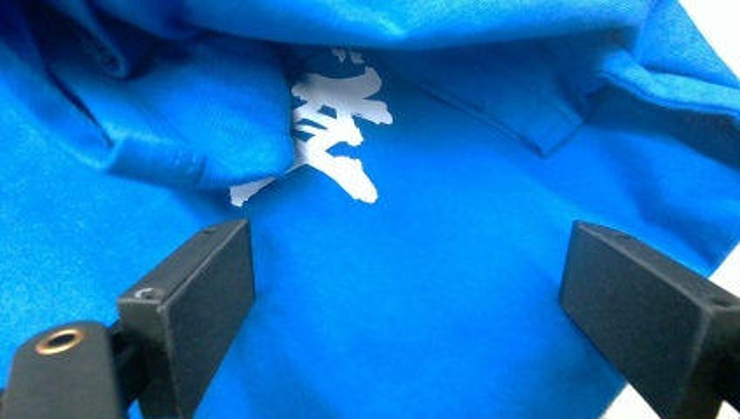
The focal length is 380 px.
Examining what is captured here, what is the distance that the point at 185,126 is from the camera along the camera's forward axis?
9.4 centimetres

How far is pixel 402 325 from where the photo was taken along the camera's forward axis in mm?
92

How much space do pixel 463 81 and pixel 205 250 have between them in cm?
9.0

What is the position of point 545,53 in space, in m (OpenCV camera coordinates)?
(0.050, -0.045, 0.108)

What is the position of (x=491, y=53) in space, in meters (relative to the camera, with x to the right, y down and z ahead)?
(0.036, -0.046, 0.111)

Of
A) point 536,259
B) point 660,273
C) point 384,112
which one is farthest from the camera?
point 384,112

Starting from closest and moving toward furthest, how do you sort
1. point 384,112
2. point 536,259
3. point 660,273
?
point 660,273, point 536,259, point 384,112

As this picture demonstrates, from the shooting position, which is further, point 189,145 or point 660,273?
point 189,145

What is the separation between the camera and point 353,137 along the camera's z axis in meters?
0.12

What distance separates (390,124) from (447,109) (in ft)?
0.06

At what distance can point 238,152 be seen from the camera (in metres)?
0.10

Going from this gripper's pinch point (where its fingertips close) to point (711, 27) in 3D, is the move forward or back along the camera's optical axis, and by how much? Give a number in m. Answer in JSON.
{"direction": "forward", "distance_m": 0.041}

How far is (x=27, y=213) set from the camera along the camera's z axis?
9.9 centimetres

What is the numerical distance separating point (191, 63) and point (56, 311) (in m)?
0.07

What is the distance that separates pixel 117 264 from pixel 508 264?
0.305 feet

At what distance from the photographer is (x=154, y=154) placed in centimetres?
8.5

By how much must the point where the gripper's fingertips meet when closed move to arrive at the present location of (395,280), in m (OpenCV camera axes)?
(-0.002, 0.011, -0.019)

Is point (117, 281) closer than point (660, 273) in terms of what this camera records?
No

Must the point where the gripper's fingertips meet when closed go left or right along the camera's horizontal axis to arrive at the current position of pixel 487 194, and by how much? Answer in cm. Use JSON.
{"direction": "right", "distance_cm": 2.1}

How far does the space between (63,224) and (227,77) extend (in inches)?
2.22

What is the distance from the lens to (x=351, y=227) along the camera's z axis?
105mm

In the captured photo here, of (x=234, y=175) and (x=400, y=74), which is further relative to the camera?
(x=400, y=74)

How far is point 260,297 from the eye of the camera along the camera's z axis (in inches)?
3.35

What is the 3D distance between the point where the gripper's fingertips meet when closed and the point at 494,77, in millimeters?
55

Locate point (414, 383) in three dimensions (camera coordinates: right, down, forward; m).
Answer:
(0.010, 0.040, 0.087)

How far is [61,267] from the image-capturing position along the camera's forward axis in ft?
0.30

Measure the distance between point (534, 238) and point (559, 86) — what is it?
0.05 meters
